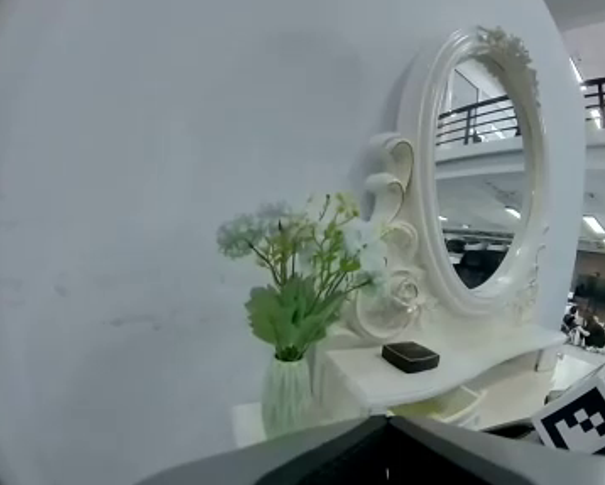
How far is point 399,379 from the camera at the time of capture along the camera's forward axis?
0.270m

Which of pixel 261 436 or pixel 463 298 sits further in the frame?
pixel 463 298

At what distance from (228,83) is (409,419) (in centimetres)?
42.5

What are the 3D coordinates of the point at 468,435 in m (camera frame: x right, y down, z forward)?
(0.055, 0.068, 0.059)

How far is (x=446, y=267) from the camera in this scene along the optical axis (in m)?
0.407

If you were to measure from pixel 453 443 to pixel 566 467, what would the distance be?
3.7 centimetres

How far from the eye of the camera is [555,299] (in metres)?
0.680

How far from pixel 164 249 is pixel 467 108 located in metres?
0.654

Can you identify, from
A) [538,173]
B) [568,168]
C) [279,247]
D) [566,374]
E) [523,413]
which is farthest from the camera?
[568,168]

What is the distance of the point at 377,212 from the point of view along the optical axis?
1.270 ft

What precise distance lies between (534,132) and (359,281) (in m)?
0.736

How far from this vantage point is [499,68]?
19.03 inches

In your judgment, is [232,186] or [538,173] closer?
[232,186]

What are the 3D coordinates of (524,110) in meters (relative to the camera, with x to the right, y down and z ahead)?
(0.585, -0.421, 0.526)

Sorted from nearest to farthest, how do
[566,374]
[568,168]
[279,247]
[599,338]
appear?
[279,247] < [566,374] < [568,168] < [599,338]

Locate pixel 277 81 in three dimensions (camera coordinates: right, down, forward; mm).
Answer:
(-47, -235, 370)

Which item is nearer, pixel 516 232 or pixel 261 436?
pixel 261 436

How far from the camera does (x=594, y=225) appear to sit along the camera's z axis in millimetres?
2973

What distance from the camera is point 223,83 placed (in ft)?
1.147

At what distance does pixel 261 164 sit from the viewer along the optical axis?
1.216 ft

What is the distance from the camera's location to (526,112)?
0.524 m

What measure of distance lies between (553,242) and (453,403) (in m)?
0.814

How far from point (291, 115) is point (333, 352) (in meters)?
0.352
